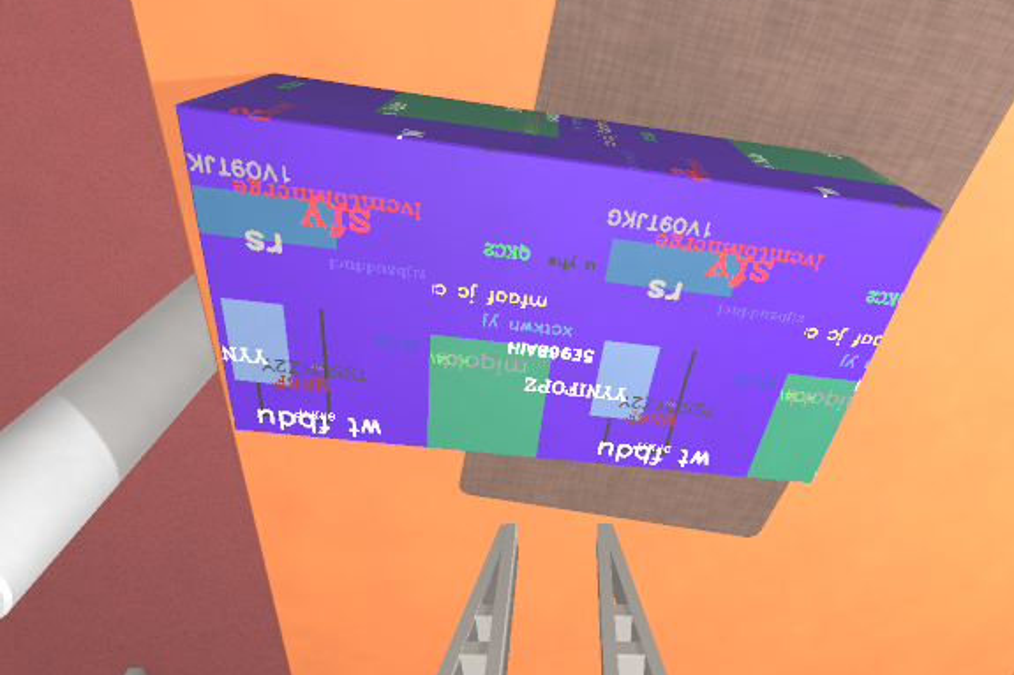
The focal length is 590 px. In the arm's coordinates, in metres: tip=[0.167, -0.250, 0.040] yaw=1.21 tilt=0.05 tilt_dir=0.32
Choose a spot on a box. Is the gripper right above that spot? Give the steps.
Box: at (538, 279)
Going straight down, the gripper lands at: (554, 306)
Offset right in the picture ~ -0.006 m
Offset up in the picture ~ 0.012 m
Picture right, in the arm's axes = (cos(yaw), sin(yaw)) = (cos(1.21), sin(1.21)) = (0.353, 0.936)
Picture up, in the arm's axes = (-sin(yaw), cos(yaw)) = (-0.936, 0.353)
Move = offset right * picture right + offset up * picture up = -0.006 * (0.353, 0.936) + 0.012 * (-0.936, 0.353) = (-0.013, -0.001) m
Goal = tip + move = (0.167, -0.250) + (-0.013, -0.001) = (0.154, -0.251) m
Distance to move = sqrt((-0.013)**2 + (-0.001)**2) = 0.013 m
Lined up (within 0.02 m)? 0.013 < 0.02, so yes
